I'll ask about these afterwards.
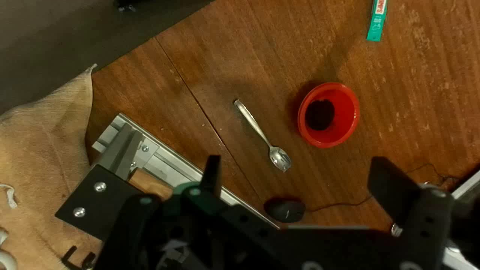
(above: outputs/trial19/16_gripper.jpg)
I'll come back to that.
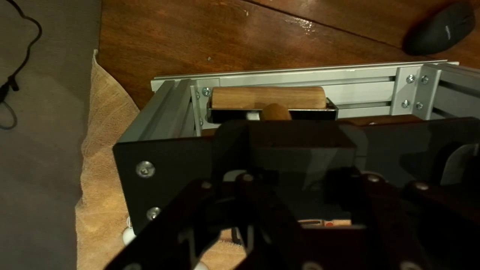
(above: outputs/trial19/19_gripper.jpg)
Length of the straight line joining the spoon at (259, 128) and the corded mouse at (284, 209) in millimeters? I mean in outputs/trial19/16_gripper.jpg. Around 217 mm
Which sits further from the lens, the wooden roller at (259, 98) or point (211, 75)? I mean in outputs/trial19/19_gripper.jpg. Point (211, 75)
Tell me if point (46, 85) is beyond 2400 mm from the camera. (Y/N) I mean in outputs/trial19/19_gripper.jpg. N
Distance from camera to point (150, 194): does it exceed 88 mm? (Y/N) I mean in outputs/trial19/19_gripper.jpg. Y
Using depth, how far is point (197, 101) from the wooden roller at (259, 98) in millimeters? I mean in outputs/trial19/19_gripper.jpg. Around 167 mm
